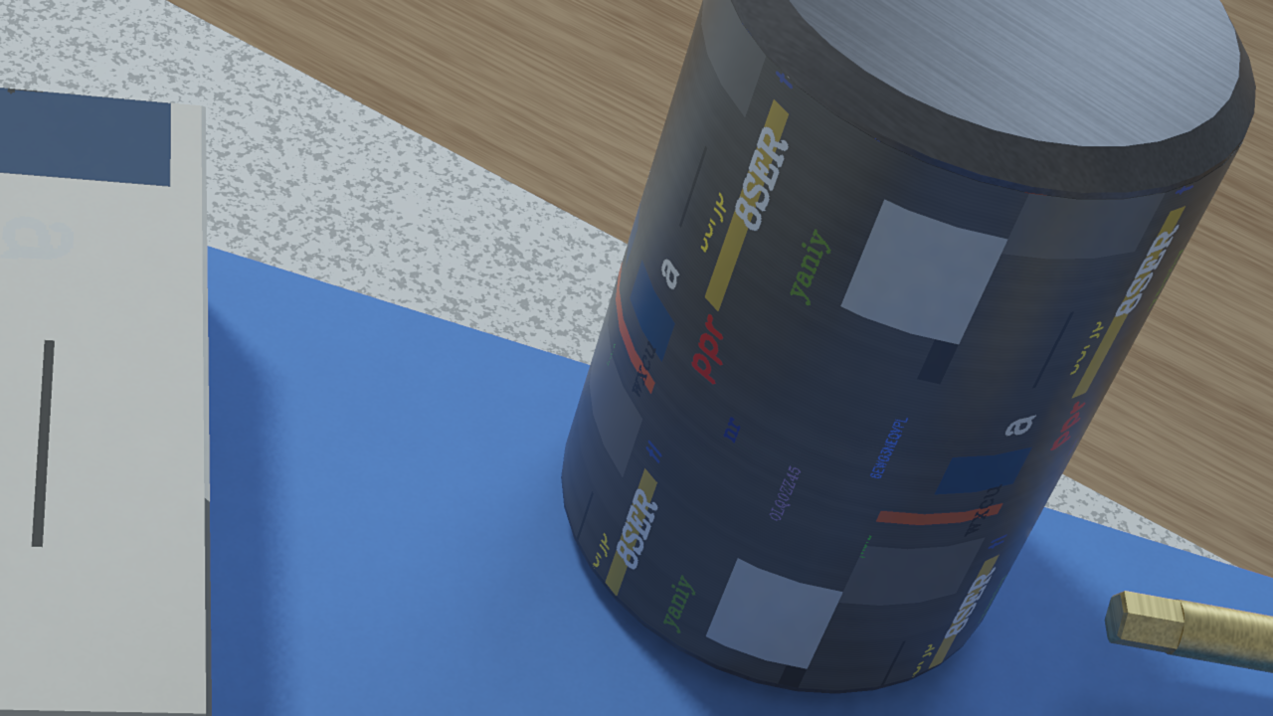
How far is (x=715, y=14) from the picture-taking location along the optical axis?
0.28 metres

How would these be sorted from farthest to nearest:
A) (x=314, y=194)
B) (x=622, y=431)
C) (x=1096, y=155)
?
(x=314, y=194) → (x=622, y=431) → (x=1096, y=155)

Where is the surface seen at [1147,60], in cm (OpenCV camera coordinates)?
(6.6, -3.9, 28.3)

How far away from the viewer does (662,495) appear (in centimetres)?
31.9

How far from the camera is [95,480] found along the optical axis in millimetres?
286

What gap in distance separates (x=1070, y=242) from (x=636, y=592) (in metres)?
0.10

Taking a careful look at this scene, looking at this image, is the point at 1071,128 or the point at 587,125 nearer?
the point at 1071,128

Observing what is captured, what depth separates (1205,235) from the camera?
168.7 centimetres

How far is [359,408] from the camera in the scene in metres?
0.36

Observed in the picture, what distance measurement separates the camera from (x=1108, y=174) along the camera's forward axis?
0.27 m

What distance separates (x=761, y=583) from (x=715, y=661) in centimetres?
2.0

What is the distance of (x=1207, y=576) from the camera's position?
0.38 meters

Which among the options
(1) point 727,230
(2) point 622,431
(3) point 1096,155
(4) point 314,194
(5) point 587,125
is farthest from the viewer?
(5) point 587,125

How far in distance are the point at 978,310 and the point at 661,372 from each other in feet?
0.17

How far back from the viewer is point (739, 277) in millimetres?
290

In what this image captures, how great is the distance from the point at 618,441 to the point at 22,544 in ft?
0.30

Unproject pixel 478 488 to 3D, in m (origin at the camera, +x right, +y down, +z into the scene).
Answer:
(-0.025, 0.021, 0.353)

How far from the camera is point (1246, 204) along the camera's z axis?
172.9 cm

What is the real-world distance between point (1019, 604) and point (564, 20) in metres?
1.37

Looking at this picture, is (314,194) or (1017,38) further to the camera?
(314,194)

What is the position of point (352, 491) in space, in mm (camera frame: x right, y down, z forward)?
(-45, 21, 346)

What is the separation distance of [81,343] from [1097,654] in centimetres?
17.0
